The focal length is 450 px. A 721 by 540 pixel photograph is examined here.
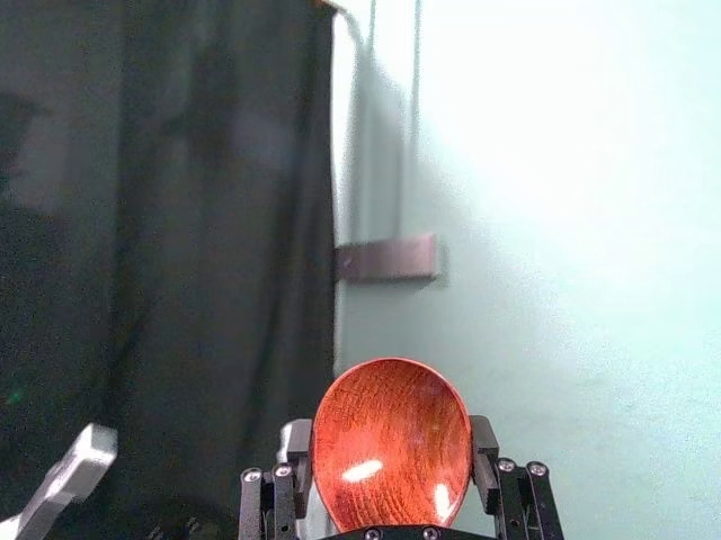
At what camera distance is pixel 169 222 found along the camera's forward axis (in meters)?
0.83

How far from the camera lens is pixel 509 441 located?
2.658 feet

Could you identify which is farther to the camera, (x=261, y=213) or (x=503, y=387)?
(x=261, y=213)

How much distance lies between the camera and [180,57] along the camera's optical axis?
2.811 ft

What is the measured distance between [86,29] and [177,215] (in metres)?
0.34

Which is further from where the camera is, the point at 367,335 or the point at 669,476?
the point at 367,335

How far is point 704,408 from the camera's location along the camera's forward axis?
2.107 feet

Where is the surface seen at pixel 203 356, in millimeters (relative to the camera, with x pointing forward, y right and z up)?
(861, -304, -166)

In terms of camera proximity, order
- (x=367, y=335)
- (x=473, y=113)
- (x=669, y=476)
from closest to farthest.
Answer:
(x=669, y=476), (x=473, y=113), (x=367, y=335)

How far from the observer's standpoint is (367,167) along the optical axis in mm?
1068

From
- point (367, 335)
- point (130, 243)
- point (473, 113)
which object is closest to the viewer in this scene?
point (130, 243)

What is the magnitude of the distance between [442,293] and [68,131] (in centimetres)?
73.3

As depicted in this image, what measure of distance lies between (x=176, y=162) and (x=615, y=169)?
0.79m

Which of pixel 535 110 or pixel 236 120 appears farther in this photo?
pixel 236 120

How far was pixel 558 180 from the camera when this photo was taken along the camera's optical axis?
31.28 inches

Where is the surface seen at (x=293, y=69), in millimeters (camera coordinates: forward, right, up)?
(1033, -155, 473)

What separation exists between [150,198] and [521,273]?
69.6 cm

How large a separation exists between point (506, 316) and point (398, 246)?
265 millimetres

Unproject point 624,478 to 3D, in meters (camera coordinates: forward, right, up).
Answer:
(0.696, 0.419, -0.330)

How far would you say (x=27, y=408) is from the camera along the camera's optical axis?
663mm

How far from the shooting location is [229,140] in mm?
917

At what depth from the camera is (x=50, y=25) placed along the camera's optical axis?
716 millimetres

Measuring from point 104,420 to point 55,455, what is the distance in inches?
3.08
